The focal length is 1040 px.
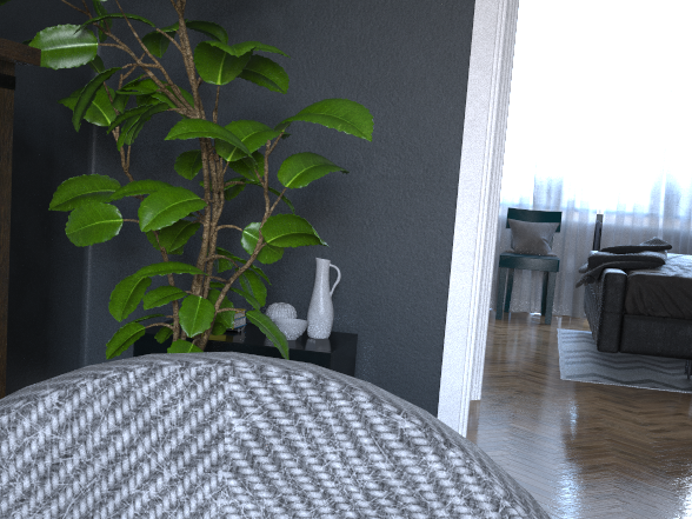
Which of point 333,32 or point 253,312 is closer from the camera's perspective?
point 253,312

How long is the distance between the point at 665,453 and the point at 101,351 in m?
2.15

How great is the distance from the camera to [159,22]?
12.4ft

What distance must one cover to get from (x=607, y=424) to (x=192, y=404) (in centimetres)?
394

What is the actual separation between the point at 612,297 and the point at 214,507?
16.0 feet

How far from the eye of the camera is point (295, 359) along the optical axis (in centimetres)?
323

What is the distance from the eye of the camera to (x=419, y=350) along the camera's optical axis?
369 cm

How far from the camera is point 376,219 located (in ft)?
12.1

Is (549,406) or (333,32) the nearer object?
(333,32)

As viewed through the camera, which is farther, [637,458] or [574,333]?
[574,333]

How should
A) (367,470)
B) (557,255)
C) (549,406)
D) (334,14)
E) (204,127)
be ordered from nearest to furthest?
1. (367,470)
2. (204,127)
3. (334,14)
4. (549,406)
5. (557,255)

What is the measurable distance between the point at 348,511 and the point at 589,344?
624cm

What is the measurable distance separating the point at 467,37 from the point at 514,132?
4517 mm

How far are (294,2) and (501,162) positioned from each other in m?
1.28

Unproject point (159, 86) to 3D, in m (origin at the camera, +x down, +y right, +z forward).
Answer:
(-0.44, -0.48, 2.69)

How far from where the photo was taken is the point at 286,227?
8.37 feet

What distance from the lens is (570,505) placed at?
10.2ft

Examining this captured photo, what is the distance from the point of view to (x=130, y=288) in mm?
2862

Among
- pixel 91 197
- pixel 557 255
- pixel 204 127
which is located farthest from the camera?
pixel 557 255

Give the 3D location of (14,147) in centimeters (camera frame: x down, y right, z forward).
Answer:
(-35, -105, 332)

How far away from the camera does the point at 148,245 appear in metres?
3.85

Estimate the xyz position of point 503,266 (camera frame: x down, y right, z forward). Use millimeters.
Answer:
(54, 1123, 7510)

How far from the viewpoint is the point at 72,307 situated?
3812 mm
